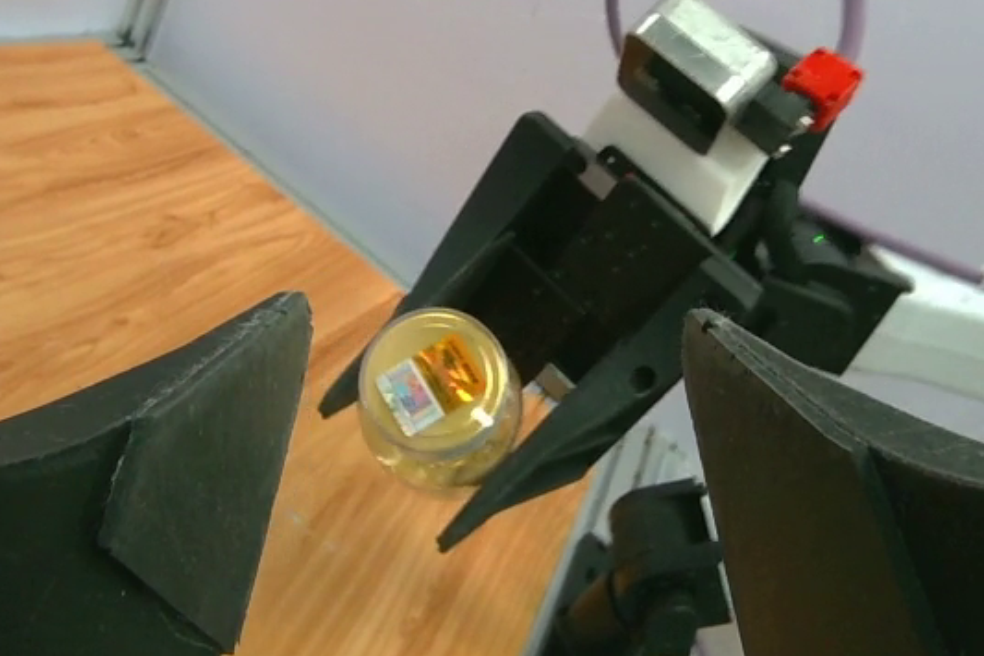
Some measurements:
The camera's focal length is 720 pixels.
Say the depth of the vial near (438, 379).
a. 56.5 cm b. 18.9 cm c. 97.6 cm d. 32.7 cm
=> b
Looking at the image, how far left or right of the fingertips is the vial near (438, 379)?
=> Left 1.5 cm
